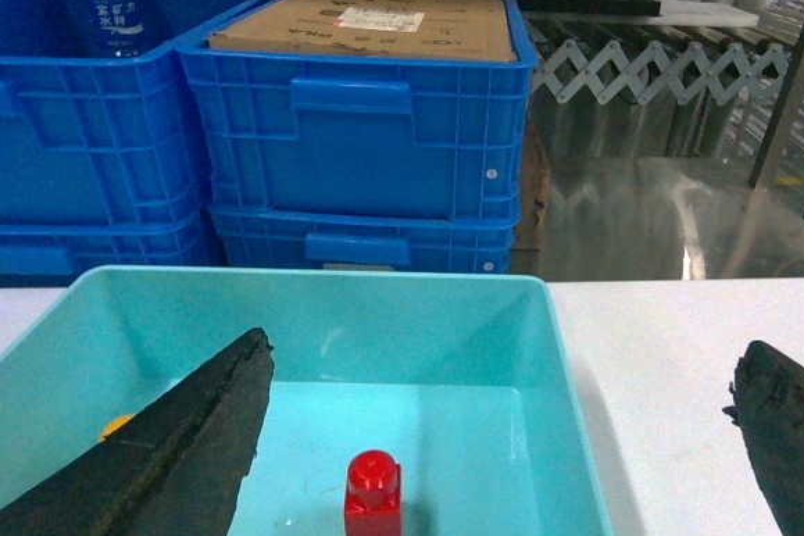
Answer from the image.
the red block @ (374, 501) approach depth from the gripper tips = 10.4 cm
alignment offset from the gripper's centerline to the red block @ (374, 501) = 5.2 cm left, 20.2 cm down
